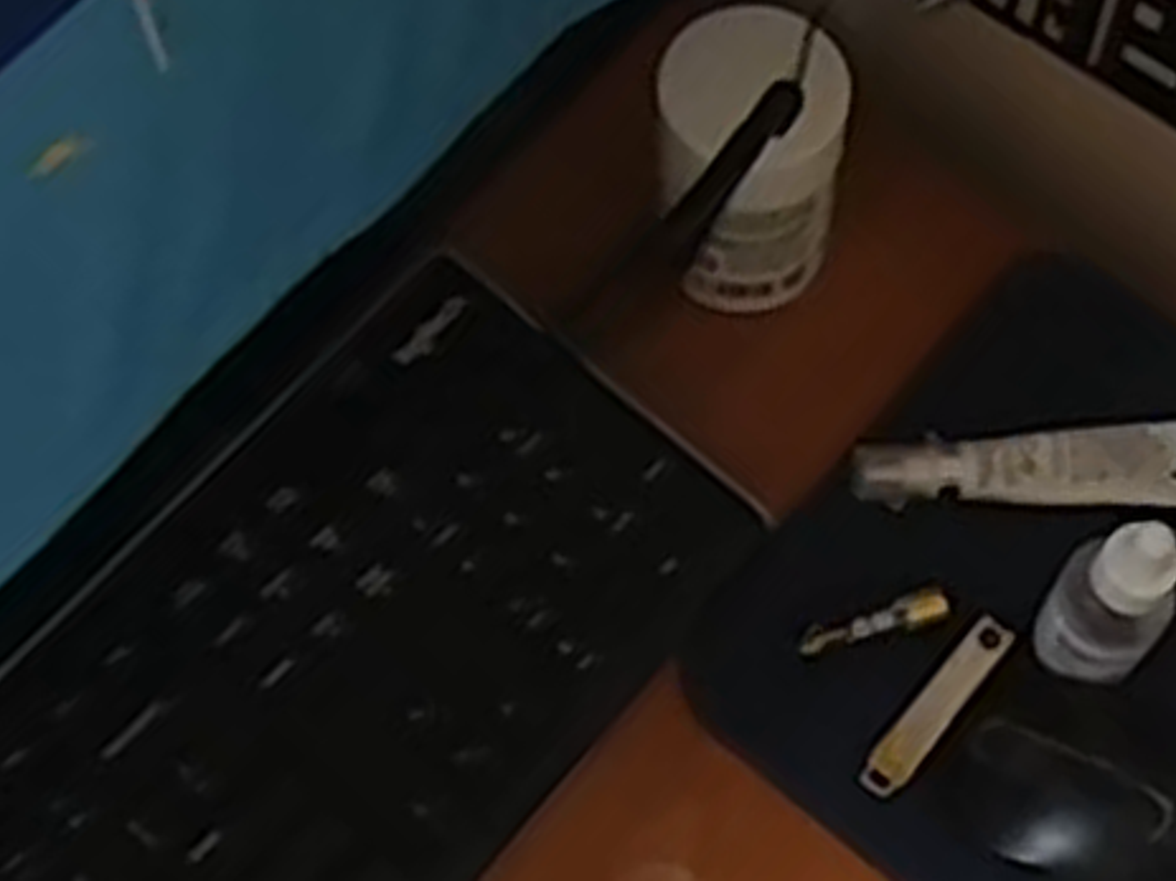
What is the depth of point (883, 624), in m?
0.541
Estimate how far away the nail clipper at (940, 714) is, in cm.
53.2
